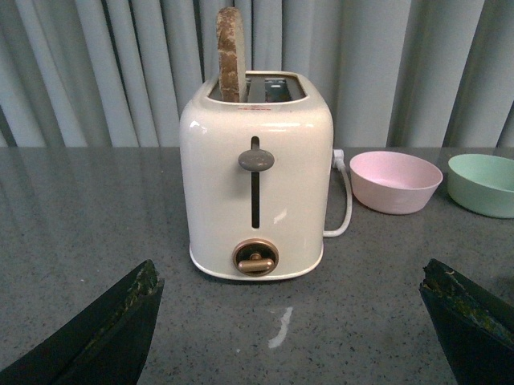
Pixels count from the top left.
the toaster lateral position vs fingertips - left: 0.9 centimeters
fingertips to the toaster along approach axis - 11.7 centimeters
